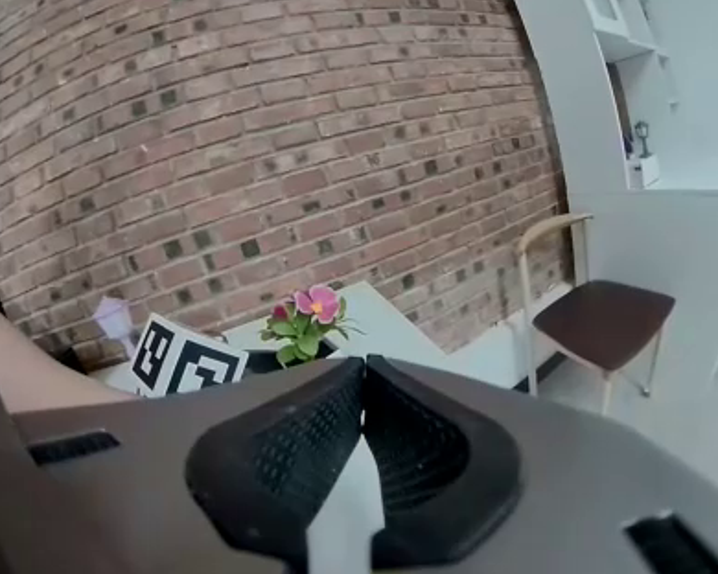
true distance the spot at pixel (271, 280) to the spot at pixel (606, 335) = 36.5 in
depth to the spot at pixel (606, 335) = 25.0 in
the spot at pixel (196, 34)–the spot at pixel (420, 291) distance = 36.7 in
